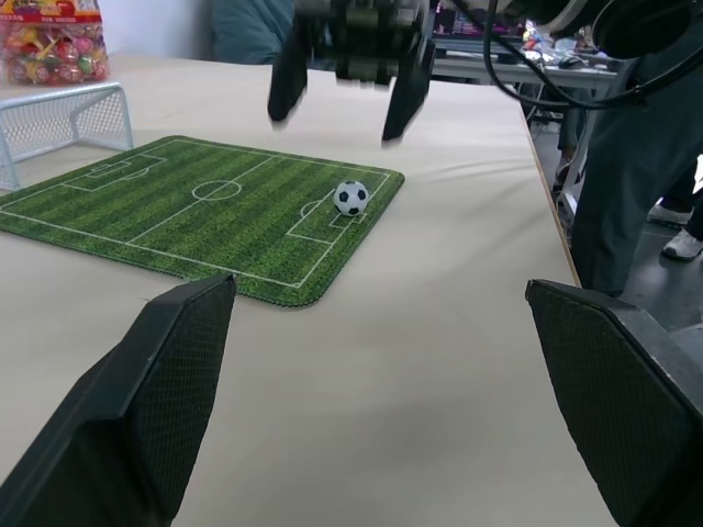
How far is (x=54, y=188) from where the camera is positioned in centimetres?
30.1

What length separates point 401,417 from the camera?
0.494ft

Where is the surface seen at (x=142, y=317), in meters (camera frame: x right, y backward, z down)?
(-0.035, -0.073, 0.009)

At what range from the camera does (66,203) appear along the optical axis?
28.1cm

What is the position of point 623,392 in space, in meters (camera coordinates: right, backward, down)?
(0.042, -0.067, 0.020)

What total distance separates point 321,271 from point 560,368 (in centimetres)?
15.2

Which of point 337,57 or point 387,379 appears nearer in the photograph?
point 387,379

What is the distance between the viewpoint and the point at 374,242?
0.261 metres

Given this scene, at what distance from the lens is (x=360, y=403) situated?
0.155 metres

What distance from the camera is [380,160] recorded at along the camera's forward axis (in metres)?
0.386

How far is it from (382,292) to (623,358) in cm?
15.3

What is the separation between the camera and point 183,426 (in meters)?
0.071

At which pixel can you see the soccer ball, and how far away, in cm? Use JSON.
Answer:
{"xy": [352, 198], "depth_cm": 28.2}

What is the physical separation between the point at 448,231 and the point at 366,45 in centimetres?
12.2

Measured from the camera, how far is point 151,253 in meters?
0.236

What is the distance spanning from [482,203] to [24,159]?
36.6cm

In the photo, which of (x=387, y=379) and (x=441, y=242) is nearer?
(x=387, y=379)

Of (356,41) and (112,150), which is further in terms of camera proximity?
(112,150)
